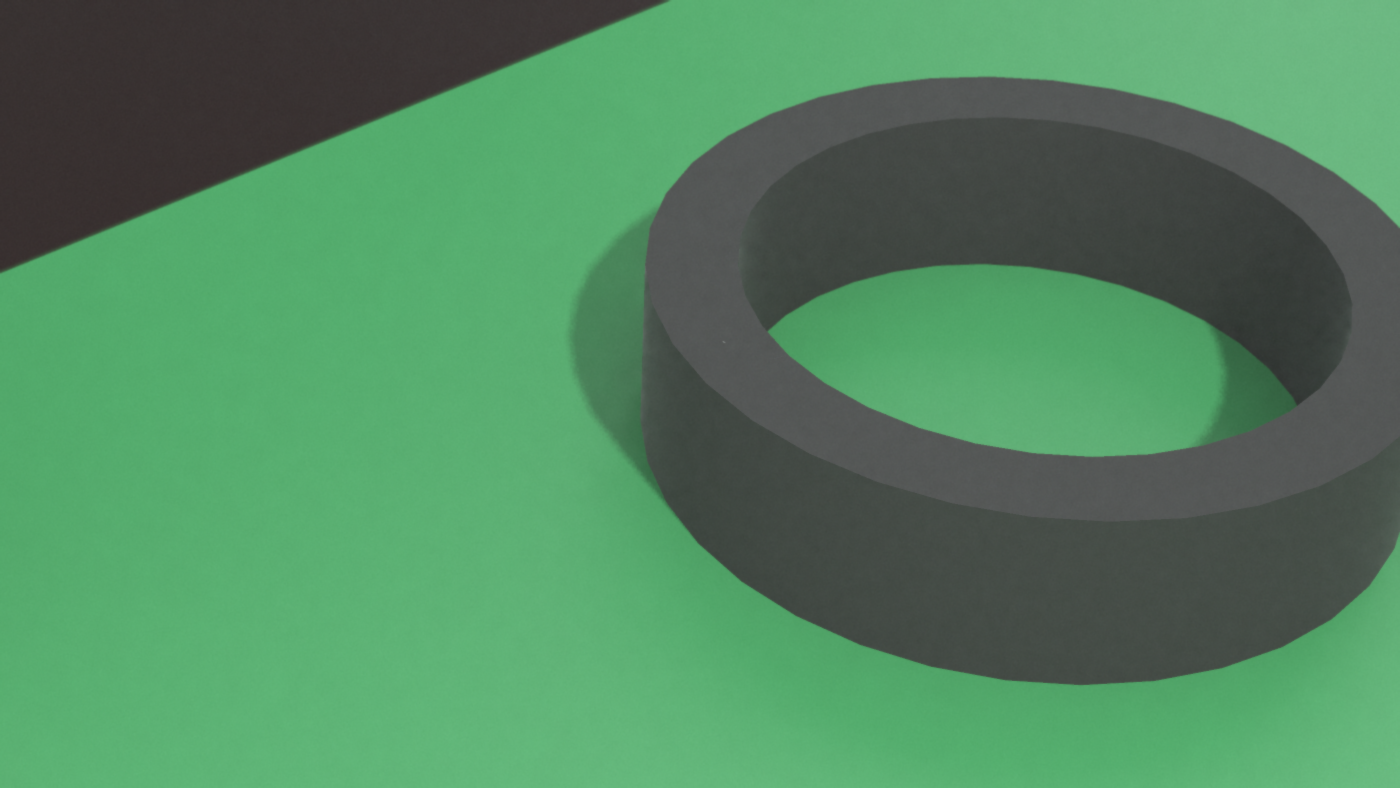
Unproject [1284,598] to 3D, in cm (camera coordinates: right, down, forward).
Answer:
(6.7, 2.3, 28.2)

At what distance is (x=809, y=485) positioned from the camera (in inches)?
10.88

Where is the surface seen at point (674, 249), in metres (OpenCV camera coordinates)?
(-0.003, -0.018, 0.307)

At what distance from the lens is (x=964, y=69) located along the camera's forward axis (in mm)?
398

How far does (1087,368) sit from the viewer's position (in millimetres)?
331

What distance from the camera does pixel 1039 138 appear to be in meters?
0.34

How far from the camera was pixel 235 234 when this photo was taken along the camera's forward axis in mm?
350

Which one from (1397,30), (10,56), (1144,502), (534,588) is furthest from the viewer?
(10,56)

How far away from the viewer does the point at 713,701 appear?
0.28 m

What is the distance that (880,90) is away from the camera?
34.2 centimetres

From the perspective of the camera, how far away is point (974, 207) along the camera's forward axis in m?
0.34

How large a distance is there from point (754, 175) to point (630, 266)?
0.03 metres

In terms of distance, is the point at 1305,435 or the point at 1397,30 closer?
the point at 1305,435

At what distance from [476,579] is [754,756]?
1.69 inches

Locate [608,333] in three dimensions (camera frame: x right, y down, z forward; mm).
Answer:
(-12, -8, 334)

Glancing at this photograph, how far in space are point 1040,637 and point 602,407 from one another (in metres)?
0.07

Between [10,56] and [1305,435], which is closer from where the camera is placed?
[1305,435]

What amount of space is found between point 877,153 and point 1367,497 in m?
0.09

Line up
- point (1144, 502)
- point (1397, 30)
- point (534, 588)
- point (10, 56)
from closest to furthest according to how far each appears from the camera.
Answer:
point (1144, 502)
point (534, 588)
point (1397, 30)
point (10, 56)

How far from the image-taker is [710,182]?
32.0 cm

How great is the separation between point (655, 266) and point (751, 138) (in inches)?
1.35

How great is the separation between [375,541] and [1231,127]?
13.1 cm

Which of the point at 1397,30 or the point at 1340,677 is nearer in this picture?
the point at 1340,677
